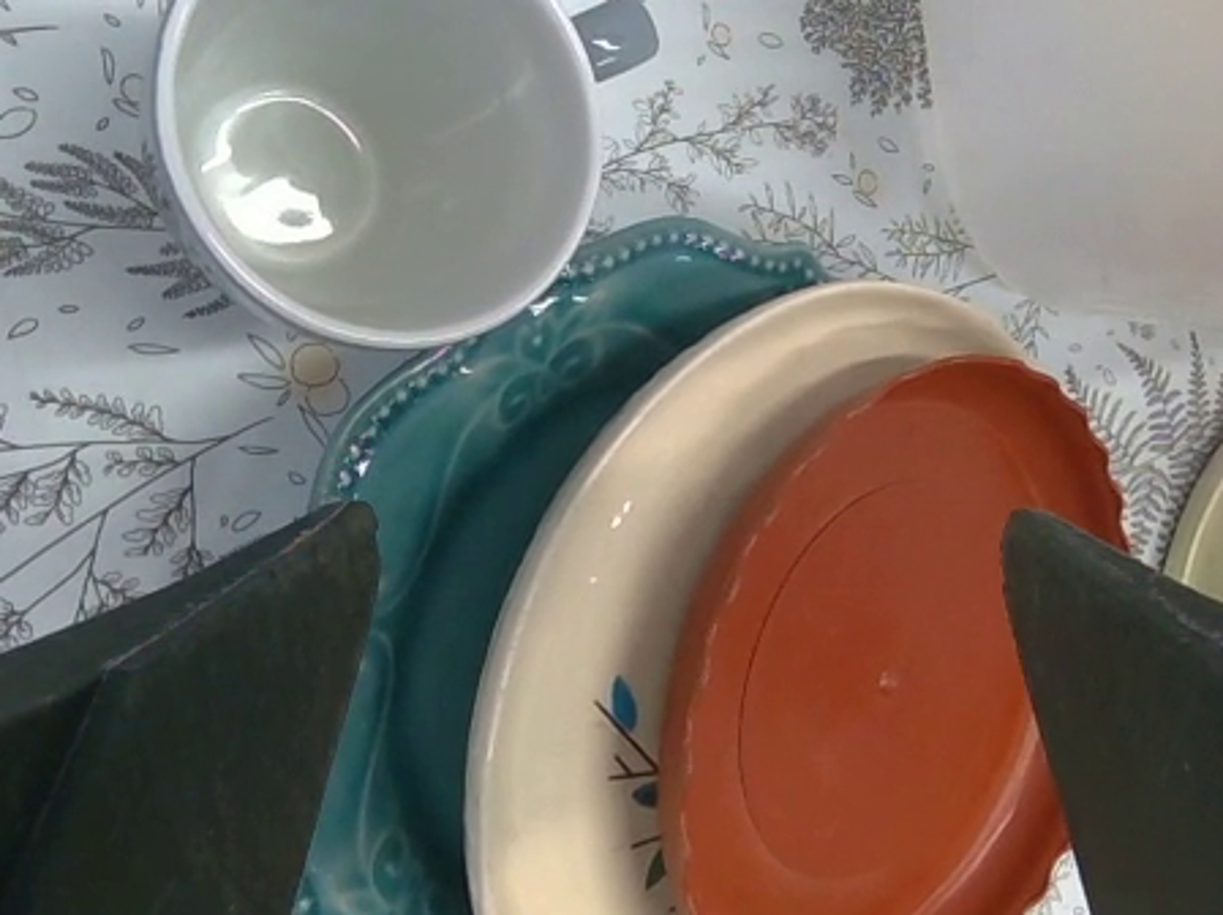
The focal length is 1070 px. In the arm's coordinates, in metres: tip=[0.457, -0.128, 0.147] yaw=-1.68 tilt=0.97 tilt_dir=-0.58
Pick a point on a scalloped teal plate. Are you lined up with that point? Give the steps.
Scalloped teal plate: pixel (461, 445)
Spot straight below the gripper: (470, 471)
Error right in the image ≈ -0.003 m
Error up in the image ≈ 0.006 m
Image right, in the arm's axes = (cos(yaw), sin(yaw)) = (cos(-1.68), sin(-1.68)) = (-0.109, -0.994)
Image up, in the arm's axes = (-sin(yaw), cos(yaw)) = (0.994, -0.109)
Move = error right · image right + error up · image up = -0.003 · (-0.109, -0.994) + 0.006 · (0.994, -0.109) = (0.006, 0.002) m
Goal = tip + move = (0.457, -0.128) + (0.006, 0.002) = (0.463, -0.126) m
Distance to move = √(0.006² + 0.002²) = 0.006 m
Lined up (within 0.02 m)? 0.006 < 0.02, so yes
